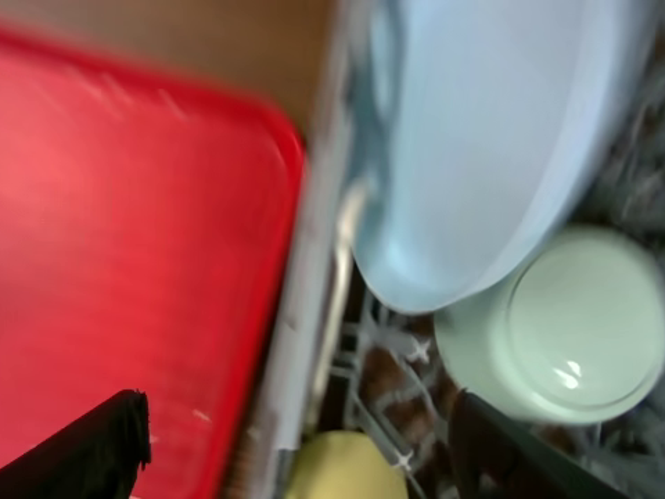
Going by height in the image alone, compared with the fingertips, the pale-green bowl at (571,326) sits higher.
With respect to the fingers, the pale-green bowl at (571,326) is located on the right.
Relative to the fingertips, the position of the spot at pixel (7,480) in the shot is lower.
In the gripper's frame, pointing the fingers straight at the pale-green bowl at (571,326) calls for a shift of 14 centimetres to the right and 6 centimetres down.
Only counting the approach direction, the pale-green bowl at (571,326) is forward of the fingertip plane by 12 centimetres.
